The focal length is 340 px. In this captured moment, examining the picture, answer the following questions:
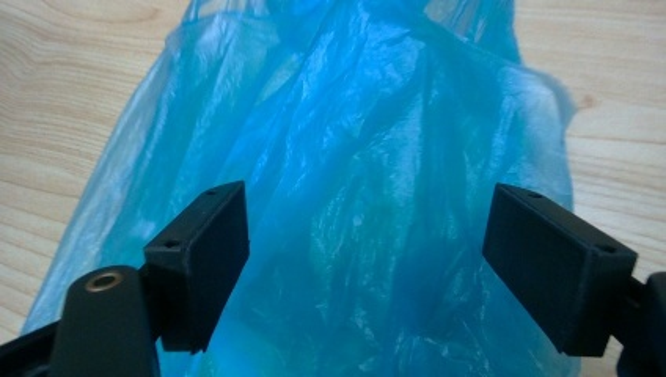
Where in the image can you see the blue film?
[362, 181]

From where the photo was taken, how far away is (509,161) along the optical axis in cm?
13.1

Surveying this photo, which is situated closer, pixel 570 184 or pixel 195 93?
pixel 570 184

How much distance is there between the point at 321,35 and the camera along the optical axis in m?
0.16

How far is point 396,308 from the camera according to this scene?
4.54 inches

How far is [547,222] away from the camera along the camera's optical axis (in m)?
0.08

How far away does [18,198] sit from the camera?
0.479 feet

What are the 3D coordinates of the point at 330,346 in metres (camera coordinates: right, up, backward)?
(0.000, -0.053, -0.114)

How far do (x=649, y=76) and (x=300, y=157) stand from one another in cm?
14.4

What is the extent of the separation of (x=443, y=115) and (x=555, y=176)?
4.8 centimetres

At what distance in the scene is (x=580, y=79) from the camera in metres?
0.14

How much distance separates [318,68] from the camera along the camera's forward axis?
153mm

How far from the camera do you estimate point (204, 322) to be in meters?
0.07

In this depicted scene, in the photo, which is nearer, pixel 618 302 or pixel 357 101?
pixel 618 302

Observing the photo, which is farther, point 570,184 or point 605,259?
point 570,184

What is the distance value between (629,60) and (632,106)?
0.071 ft

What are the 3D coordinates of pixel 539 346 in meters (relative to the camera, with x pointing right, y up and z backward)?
(0.067, -0.051, -0.109)

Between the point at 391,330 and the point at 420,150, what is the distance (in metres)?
0.07
